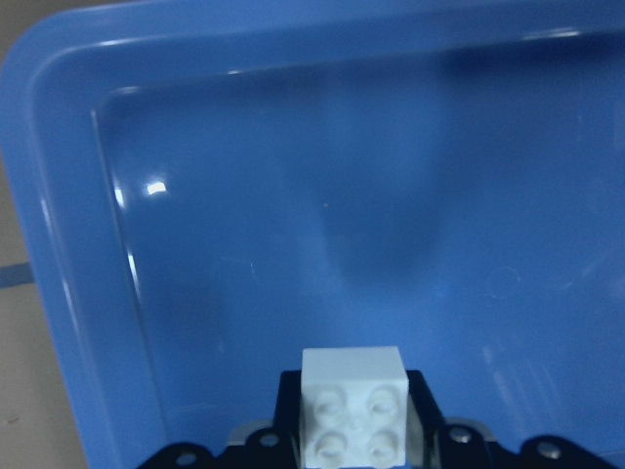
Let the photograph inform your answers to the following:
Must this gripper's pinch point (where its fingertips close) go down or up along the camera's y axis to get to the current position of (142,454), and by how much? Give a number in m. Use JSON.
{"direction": "down", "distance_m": 0.046}

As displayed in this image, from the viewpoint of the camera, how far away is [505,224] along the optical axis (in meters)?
0.220

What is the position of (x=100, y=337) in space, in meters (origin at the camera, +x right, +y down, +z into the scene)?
(-0.094, 0.044, 0.198)

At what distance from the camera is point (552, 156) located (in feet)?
0.697

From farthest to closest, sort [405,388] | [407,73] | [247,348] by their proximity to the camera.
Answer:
[247,348] > [407,73] > [405,388]

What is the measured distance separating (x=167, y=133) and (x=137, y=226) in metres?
0.045

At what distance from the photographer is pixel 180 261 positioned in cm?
21.5

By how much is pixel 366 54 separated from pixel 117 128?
0.111 metres

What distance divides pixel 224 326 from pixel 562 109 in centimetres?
19.0

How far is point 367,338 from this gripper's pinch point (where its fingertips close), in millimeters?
73

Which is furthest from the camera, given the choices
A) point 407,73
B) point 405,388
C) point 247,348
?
point 247,348

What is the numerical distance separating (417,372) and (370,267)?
7.6 centimetres

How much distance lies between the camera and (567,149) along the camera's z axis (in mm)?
212

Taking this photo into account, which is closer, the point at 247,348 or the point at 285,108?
the point at 285,108

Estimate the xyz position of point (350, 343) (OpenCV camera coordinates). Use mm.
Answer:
(18, 55, 232)

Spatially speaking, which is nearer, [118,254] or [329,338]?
[118,254]

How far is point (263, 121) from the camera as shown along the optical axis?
7.96 inches

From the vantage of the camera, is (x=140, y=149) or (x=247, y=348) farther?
(x=247, y=348)

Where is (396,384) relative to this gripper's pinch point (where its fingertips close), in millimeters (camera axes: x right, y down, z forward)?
(12, -13, -24)

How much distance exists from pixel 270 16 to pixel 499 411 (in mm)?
227

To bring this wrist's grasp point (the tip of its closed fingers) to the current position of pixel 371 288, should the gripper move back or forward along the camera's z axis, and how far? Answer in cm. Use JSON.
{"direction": "forward", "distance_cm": 6.5}

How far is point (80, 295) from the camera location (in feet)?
0.628

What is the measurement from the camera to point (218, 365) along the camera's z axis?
23.0cm

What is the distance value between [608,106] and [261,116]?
15.9 centimetres

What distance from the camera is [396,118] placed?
20.4 centimetres

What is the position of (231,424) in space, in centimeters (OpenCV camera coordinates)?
(-4.4, 9.9, 23.9)

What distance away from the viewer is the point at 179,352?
22.6cm
